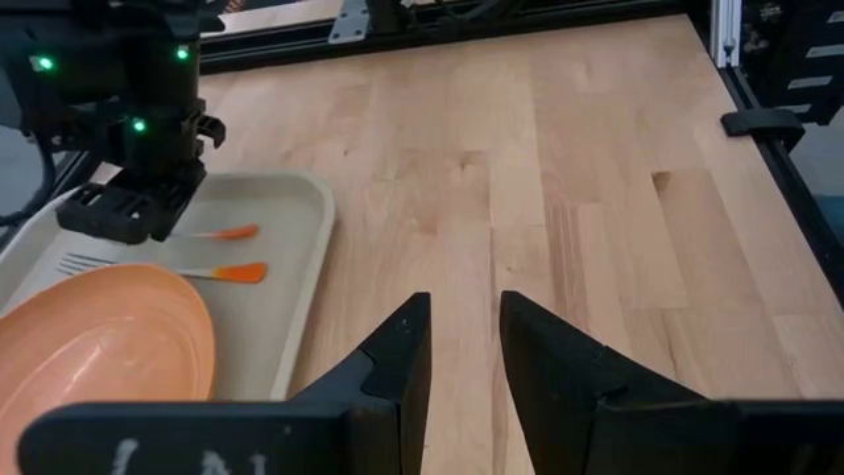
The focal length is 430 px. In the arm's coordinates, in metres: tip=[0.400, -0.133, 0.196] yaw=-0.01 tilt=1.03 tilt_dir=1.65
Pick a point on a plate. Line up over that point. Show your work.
Plate: pixel (107, 341)
Going straight down, the gripper lands at: (489, 471)
Offset right in the picture: about -0.320 m
Offset up in the picture: about 0.109 m
Picture right, in the arm's axes = (cos(yaw), sin(yaw)) = (cos(-0.01), sin(-0.01)) = (1.000, -0.010)
Picture up, in the arm's axes = (-sin(yaw), cos(yaw)) = (0.010, 1.000)
Move = offset right * picture right + offset up * picture up = -0.320 * (1.000, -0.010) + 0.109 * (0.010, 1.000) = (-0.319, 0.112) m
Target = tip + move = (0.400, -0.133) + (-0.319, 0.112) = (0.081, -0.021) m
Distance to move = sqrt((-0.319)^2 + 0.112^2) = 0.338 m
Lined up before moving (within 0.02 m)? 0.338 >= 0.02, so no
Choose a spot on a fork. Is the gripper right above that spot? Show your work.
Fork: pixel (253, 275)
Going straight down, the gripper lands at: (489, 471)
Offset right in the picture: about -0.195 m
Offset up in the picture: about 0.162 m
Picture right, in the arm's axes = (cos(yaw), sin(yaw)) = (cos(-0.01), sin(-0.01)) = (1.000, -0.010)
Picture up, in the arm's axes = (-sin(yaw), cos(yaw)) = (0.010, 1.000)
Move = offset right * picture right + offset up * picture up = -0.195 * (1.000, -0.010) + 0.162 * (0.010, 1.000) = (-0.193, 0.164) m
Target = tip + move = (0.400, -0.133) + (-0.193, 0.164) = (0.207, 0.031) m
Distance to move = sqrt((-0.193)^2 + 0.164^2) = 0.253 m
Lined up (within 0.02 m)? 0.253 >= 0.02, so no
